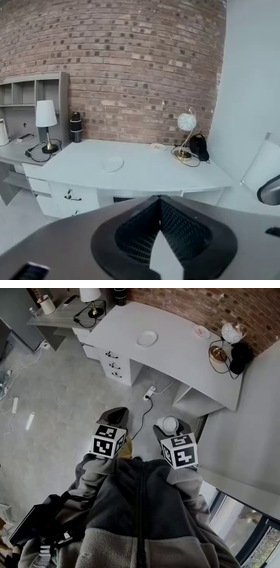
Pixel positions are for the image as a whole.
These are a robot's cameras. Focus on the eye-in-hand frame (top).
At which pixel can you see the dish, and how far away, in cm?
(113, 165), 72.2 cm

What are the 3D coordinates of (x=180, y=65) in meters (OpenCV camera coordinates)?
(0.328, -0.656, 0.898)

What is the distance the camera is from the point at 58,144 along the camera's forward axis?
0.949 meters

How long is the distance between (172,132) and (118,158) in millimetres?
567

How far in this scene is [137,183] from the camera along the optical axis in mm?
597

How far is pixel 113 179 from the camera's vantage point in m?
0.616

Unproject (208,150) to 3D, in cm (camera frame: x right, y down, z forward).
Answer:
(69.7, 10.3, 109.3)

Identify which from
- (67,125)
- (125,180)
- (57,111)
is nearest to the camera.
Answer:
(125,180)

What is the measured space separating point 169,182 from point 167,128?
0.585 metres

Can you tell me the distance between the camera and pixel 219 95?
94.9 cm

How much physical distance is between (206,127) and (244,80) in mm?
576

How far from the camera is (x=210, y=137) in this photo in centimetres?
108.8

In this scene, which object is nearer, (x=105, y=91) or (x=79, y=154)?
(x=79, y=154)

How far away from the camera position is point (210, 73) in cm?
91.3

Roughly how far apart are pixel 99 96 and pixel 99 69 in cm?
23.2

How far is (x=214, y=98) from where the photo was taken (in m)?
0.993

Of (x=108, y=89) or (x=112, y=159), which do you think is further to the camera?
(x=108, y=89)

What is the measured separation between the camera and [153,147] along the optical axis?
3.441ft
